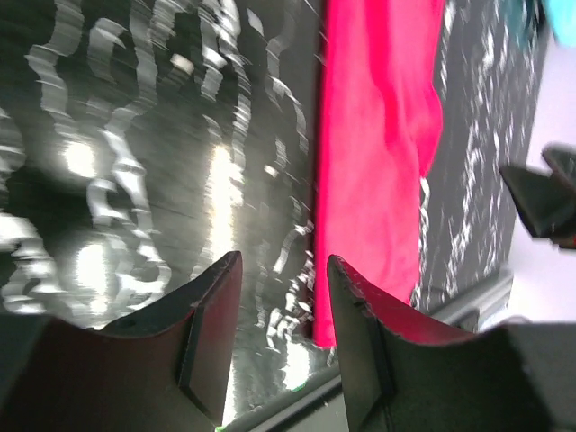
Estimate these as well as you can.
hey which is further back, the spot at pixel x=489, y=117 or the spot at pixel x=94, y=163 spot at pixel x=489, y=117
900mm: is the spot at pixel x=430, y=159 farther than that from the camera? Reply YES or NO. NO
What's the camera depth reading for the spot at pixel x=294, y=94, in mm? 253
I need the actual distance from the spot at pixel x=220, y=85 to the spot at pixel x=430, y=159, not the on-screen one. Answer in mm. 264
